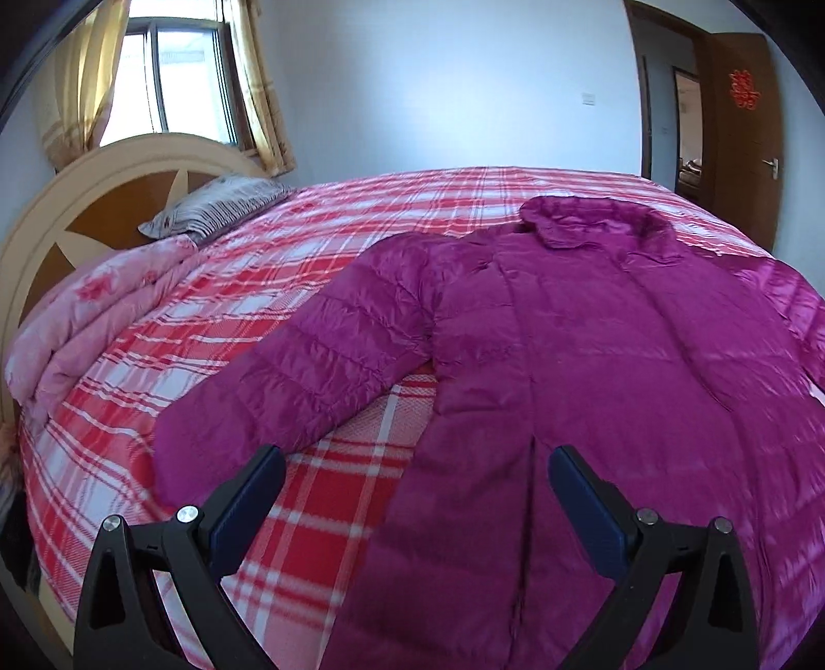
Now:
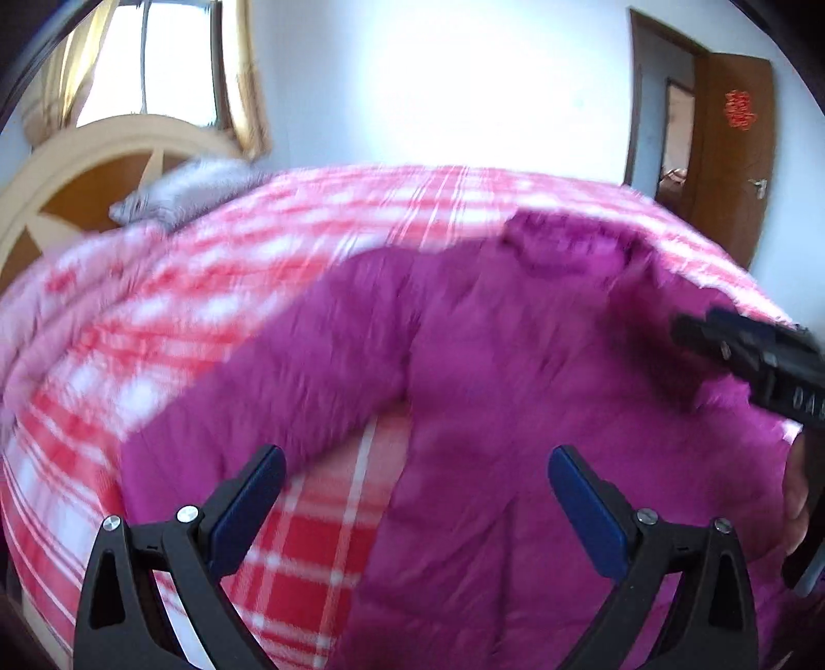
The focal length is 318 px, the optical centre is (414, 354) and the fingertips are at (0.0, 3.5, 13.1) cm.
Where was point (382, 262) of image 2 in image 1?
[403, 247]
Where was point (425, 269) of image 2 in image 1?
[444, 252]
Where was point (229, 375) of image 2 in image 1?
[262, 354]
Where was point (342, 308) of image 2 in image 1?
[368, 290]
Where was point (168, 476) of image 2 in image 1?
[199, 444]
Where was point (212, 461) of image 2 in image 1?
[243, 427]
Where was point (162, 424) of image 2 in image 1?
[196, 401]
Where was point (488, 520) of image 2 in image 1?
[508, 469]
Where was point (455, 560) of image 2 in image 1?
[474, 508]
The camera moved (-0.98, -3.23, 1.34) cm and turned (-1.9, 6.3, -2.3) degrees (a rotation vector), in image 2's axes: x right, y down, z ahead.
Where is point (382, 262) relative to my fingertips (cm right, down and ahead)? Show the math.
Same point in image 1: (403, 247)
Lens distortion: small
Without the rotation = (403, 247) rotated by (1.9, -6.3, 2.3) degrees = (372, 233)
Shift in y = 233 − 262 = -29 px
Pixels from centre = 233 − 354 = -121 px
Depth = (focal length × move down − pixels from centre × move ahead) ÷ shift = (318 × (-3.23) − (-121) × 1.34) ÷ (-29) = (-1027.14 − (-162.14)) ÷ (-29) = -865 ÷ (-29) = 29.8 cm
Right of the camera ≈ -3.1 cm
Down from the camera ≈ -9.0 cm
From the fingertips = (right, down, depth) − fingertips = (-3.1, -9.0, 29.8) − (0.0, 3.5, 13.1) = (-3.1, -12.5, 16.7) cm
Between the fingers? no
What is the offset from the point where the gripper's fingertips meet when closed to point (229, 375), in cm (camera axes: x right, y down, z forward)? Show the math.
Same point in image 1: (262, 354)
Lens distortion: too large to triangulate
Depth ≈ 23.9 cm
Right of the camera ≈ -15.8 cm
Down from the camera ≈ 1.8 cm
From the fingertips = (right, down, depth) − fingertips = (-15.8, 1.8, 23.9) − (0.0, 3.5, 13.1) = (-15.8, -1.7, 10.8) cm
Between the fingers? no
